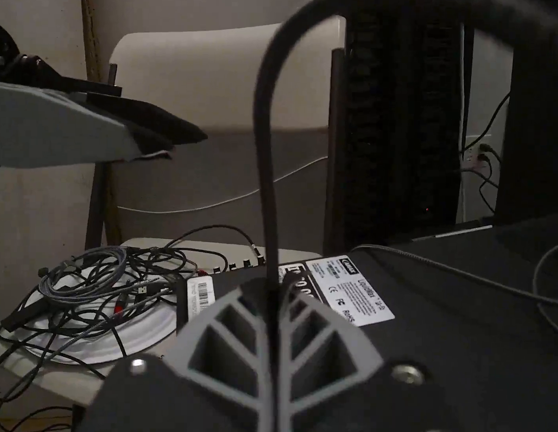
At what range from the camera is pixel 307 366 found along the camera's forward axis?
86 millimetres

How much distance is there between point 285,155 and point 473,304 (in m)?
0.892

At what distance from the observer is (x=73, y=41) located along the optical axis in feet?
2.428

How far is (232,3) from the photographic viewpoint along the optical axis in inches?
35.36

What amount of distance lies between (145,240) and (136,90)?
31.4 cm

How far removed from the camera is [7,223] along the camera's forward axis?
778mm

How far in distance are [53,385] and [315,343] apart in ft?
1.635

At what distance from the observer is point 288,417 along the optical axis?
7.0cm

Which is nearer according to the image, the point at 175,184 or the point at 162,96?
the point at 162,96

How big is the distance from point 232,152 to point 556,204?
0.778 m

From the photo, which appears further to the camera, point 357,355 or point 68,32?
point 68,32

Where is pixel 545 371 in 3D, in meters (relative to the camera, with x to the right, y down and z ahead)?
(0.123, 0.073, 0.165)

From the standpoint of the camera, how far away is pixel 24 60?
177 mm

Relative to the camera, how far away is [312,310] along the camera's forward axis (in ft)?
0.337

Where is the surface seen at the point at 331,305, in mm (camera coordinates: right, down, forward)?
(30, 51, 220)

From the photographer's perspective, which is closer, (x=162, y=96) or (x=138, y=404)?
(x=138, y=404)

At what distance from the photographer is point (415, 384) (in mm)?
71

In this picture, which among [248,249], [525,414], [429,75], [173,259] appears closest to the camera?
[525,414]

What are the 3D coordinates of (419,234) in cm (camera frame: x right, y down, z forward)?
(39.5, 5.2, 107.3)

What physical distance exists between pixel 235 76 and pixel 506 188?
1.633 ft

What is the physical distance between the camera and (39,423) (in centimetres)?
88.3

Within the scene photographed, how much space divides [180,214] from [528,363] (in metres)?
0.952

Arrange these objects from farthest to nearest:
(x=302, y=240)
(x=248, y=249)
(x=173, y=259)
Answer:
1. (x=302, y=240)
2. (x=248, y=249)
3. (x=173, y=259)
